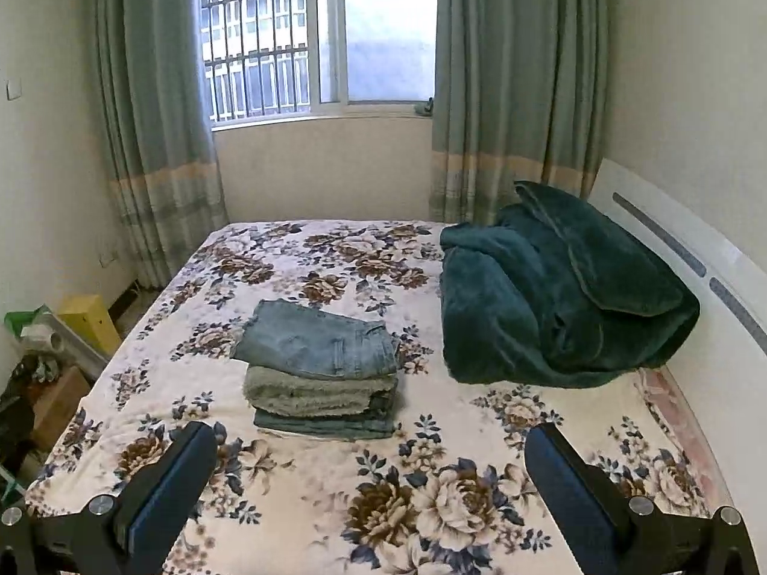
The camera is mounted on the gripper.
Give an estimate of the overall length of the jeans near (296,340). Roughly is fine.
around 12 in
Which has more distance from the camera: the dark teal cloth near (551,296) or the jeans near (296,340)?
the dark teal cloth
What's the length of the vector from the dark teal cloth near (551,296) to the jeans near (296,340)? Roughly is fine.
around 27 in
